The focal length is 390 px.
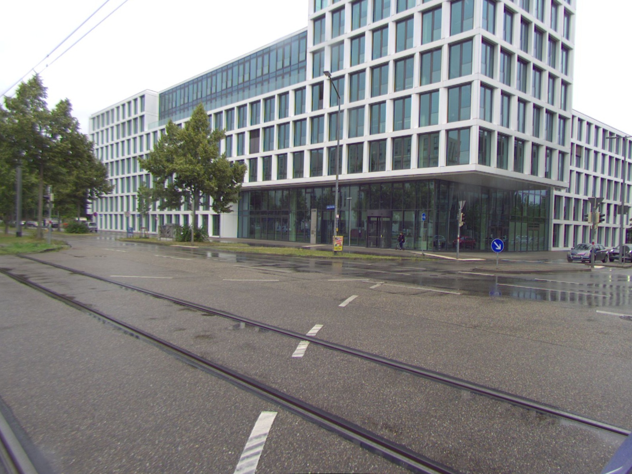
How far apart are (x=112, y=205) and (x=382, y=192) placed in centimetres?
5621

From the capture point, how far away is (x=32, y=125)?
2464 centimetres

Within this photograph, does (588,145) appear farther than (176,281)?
Yes

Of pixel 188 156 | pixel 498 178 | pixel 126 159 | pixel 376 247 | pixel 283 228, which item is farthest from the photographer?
pixel 126 159

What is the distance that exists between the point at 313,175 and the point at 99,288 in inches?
1341

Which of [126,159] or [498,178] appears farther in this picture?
[126,159]

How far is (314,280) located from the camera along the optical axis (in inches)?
456

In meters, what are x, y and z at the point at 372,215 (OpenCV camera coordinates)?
(5.58, -2.07, 38.55)

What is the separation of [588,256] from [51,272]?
104 ft

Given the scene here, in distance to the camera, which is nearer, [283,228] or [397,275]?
[397,275]

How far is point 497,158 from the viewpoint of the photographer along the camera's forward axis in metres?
31.2

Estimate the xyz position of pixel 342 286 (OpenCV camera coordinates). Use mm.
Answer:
(705, 1256, 10406)

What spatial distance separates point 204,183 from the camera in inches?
1240

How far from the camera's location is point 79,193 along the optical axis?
5304cm

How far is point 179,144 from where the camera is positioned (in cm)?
3361

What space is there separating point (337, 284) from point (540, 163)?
33338 millimetres

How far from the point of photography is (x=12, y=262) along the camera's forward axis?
521 inches

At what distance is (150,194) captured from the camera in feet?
116

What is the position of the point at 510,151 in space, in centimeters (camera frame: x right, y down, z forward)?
(1668, -706, 3282)

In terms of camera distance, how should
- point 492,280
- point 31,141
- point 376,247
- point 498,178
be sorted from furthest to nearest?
point 376,247 → point 498,178 → point 31,141 → point 492,280

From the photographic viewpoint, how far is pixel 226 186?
116 feet

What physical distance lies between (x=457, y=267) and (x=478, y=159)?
15.0 m

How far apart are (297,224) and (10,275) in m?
36.9
